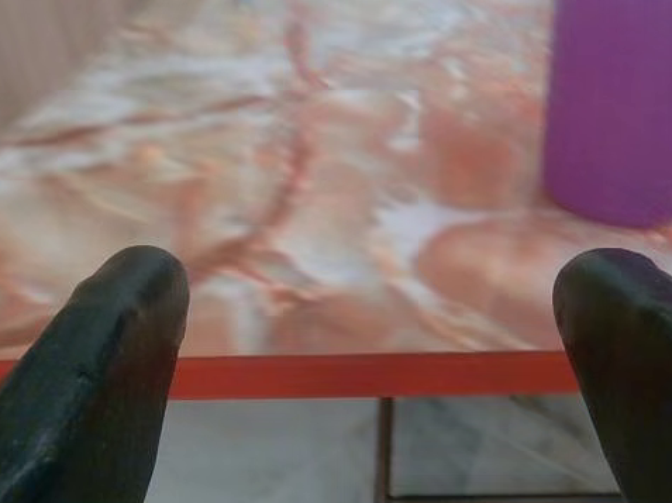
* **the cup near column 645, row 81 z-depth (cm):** 16.9
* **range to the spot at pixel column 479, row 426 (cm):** 98.7
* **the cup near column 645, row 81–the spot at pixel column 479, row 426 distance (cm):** 90.2
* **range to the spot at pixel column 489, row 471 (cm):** 92.3
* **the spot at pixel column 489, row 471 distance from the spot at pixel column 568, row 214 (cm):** 81.8
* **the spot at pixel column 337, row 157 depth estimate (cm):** 24.9
